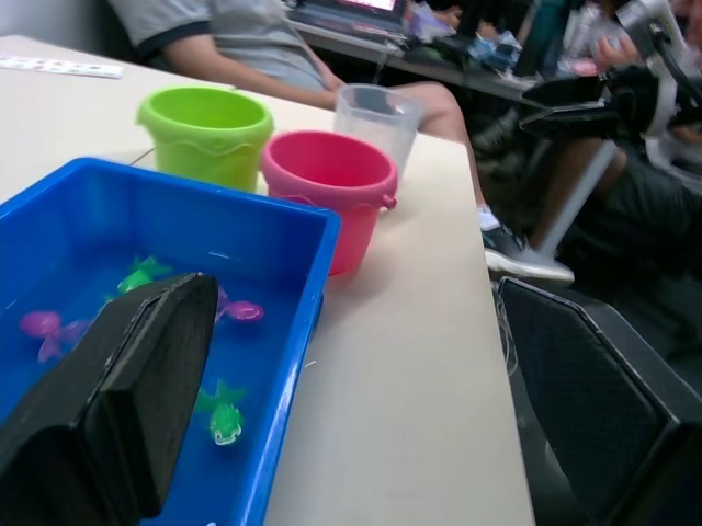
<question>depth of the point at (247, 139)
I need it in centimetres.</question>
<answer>37 centimetres</answer>
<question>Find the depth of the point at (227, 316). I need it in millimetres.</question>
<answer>303 millimetres</answer>
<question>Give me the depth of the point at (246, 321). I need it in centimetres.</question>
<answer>30 centimetres</answer>
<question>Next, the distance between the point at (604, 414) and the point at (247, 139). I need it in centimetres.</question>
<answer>35 centimetres</answer>
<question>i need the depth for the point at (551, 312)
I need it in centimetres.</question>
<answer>8 centimetres</answer>
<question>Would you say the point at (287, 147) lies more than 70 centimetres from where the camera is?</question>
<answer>No</answer>
